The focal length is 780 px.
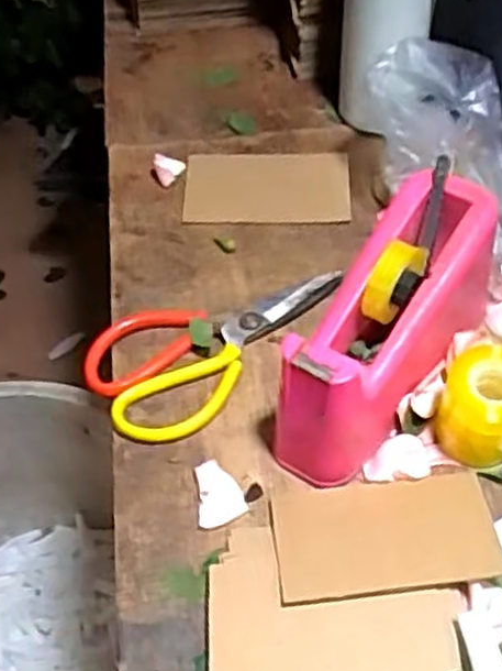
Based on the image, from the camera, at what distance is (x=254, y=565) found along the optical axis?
47.5 centimetres

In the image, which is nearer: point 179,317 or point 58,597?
point 179,317

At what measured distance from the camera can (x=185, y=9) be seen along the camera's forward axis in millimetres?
818

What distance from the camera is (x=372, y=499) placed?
49.8 centimetres

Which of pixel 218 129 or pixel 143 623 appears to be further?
pixel 218 129

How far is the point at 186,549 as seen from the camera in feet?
1.624

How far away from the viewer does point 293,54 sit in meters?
0.773

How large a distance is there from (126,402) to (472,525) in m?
0.251

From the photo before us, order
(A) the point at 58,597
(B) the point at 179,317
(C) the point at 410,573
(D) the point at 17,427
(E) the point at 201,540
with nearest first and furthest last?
(C) the point at 410,573 → (E) the point at 201,540 → (B) the point at 179,317 → (D) the point at 17,427 → (A) the point at 58,597

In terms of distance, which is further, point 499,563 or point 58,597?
point 58,597

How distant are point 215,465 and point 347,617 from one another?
13.7 cm

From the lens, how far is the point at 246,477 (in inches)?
20.65

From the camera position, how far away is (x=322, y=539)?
0.483 metres

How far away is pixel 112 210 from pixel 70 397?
1.479 feet

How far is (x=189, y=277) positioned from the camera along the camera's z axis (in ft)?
2.075

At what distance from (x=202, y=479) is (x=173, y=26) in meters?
0.497

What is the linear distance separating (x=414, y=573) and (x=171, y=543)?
15.7 cm

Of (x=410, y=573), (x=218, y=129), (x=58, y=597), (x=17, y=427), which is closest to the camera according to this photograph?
(x=410, y=573)

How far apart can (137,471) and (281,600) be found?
0.140 metres

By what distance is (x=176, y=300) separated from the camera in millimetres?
622

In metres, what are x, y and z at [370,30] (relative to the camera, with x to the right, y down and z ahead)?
(0.100, -0.249, 0.681)

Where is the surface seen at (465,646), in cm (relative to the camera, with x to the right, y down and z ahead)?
(12.4, 18.0, 43.0)

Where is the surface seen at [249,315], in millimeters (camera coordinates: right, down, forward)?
(-1, -14, 591)
